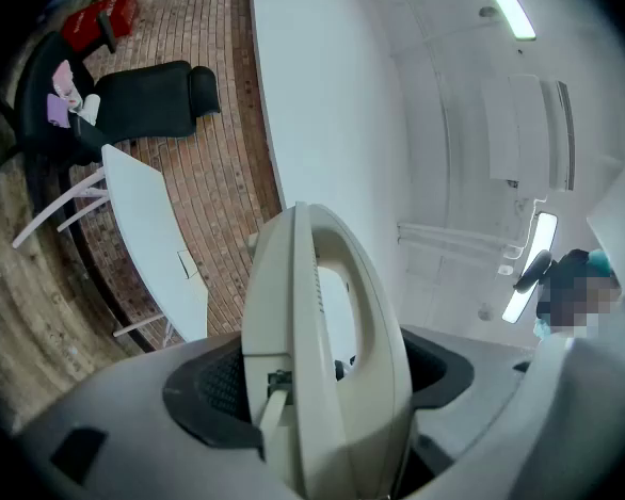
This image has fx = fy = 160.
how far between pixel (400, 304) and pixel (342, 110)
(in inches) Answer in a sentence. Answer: Taking depth into account, pixel (400, 304) and pixel (342, 110) are 109.9 in apart.
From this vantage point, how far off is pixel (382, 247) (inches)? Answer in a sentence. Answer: The distance from the camera to pixel (382, 247) is 67.3 in.
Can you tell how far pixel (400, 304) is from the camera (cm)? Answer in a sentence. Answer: The distance between the lens and pixel (400, 304) is 244.6 cm.
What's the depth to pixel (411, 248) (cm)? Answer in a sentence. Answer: Measured from the camera, pixel (411, 248) is 208.0 cm away.
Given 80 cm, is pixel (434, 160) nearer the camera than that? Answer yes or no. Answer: no
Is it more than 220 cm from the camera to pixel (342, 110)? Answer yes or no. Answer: no
